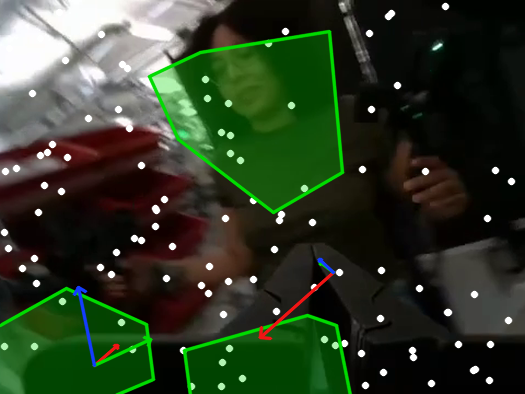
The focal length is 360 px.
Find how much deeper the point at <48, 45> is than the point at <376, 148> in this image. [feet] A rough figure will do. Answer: About 9ft.
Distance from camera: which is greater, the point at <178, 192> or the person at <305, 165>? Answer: The point at <178, 192> is further.
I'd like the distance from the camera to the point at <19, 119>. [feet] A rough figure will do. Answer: Somewhere near 12ft.
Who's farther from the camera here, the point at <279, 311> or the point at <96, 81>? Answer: Looks like the point at <96, 81>.
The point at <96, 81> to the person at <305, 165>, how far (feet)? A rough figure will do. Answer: My estimate is 12ft.
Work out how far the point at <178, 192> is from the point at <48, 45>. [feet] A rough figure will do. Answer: About 8ft, straight-line.
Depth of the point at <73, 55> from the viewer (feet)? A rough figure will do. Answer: Depth: 12ft.
